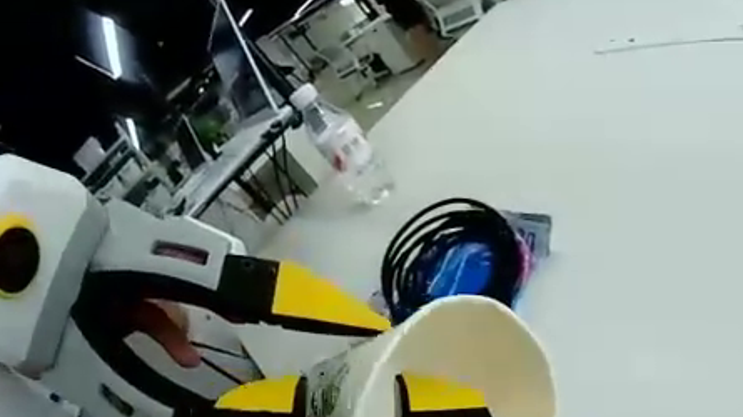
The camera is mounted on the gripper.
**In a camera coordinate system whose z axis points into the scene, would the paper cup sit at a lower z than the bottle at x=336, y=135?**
yes

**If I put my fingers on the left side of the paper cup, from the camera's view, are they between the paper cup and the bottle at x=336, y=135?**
yes

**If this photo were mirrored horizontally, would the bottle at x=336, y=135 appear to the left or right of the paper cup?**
right

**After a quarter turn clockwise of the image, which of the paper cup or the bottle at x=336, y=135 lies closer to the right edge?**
the bottle

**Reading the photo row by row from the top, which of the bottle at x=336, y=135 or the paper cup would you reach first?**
the bottle

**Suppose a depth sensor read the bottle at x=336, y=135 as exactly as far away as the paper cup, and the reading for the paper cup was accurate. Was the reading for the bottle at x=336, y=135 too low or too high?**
too low

